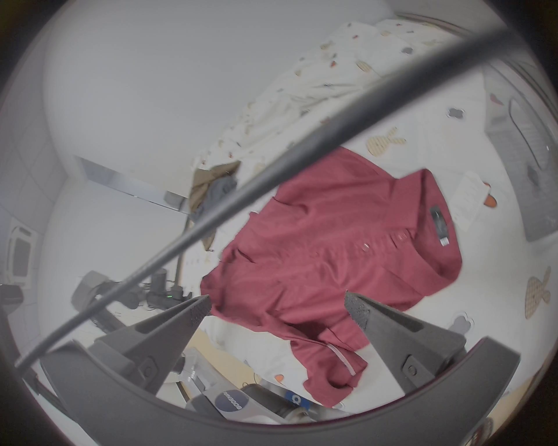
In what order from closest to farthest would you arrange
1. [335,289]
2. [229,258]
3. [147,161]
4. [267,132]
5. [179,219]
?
[335,289] < [229,258] < [267,132] < [147,161] < [179,219]

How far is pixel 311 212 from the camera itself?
0.299 m

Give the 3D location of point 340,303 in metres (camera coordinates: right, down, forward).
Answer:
(0.102, 0.130, 0.218)

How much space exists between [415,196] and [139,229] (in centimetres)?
401.0

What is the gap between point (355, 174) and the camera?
0.238 meters

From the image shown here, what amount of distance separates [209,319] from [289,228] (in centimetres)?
53.2

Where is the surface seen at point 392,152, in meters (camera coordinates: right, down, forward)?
(0.223, -0.140, 0.235)

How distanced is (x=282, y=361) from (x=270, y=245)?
27.4 centimetres

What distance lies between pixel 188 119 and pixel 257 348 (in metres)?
1.500

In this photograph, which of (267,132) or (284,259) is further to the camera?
(267,132)

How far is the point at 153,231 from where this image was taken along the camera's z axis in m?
2.757

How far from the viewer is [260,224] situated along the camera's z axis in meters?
0.366

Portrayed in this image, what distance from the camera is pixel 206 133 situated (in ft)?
3.630

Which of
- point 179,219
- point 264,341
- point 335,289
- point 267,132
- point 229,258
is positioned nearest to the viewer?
point 335,289

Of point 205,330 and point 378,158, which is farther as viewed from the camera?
point 205,330

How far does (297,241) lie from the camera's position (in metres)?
0.321

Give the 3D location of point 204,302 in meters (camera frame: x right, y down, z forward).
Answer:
(-0.047, 0.049, 0.082)

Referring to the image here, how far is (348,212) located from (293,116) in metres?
0.477

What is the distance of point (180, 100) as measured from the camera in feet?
2.624

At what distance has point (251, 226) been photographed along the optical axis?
15.28 inches

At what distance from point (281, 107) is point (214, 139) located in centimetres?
94.1

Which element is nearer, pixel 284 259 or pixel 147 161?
pixel 284 259

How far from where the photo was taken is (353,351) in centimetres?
17.3
